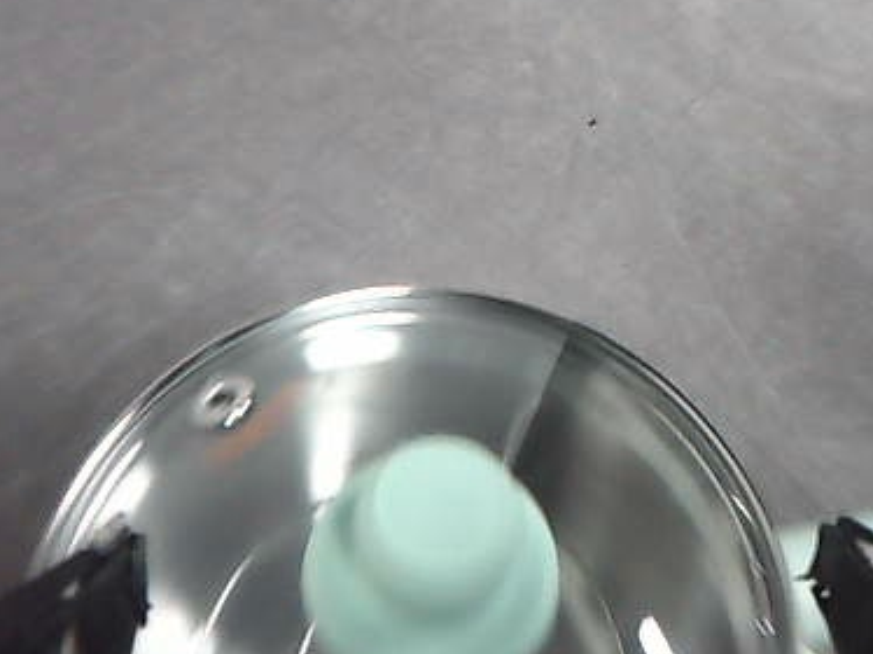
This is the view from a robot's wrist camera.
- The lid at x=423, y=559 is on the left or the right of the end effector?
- Left, judging by the image.
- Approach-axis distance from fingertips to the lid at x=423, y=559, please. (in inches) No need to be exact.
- 2 in.
